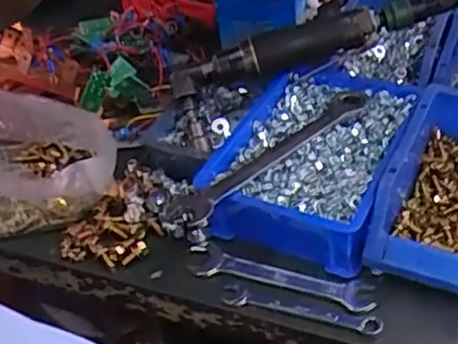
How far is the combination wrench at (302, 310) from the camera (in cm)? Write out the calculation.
Opposite edges: (223, 292), (384, 328)
True span parallel to the image plane ≈ 12.9 cm
Apparent span = √((384 − 223)² + (328 − 292)²) = 165 px
Focal length ≈ 620 px
Depth = focal length × true span ÷ apparent span = 620 × 12.9 ÷ 165 = 48.5 cm
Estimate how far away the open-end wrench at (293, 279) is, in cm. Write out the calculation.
Opposite edges: (189, 266), (374, 308)
True span parallel to the image plane ≈ 15.6 cm
Apparent span = √((374 − 189)² + (308 − 266)²) = 190 px
Depth = focal length × true span ÷ apparent span = 620 × 15.6 ÷ 190 = 50.9 cm
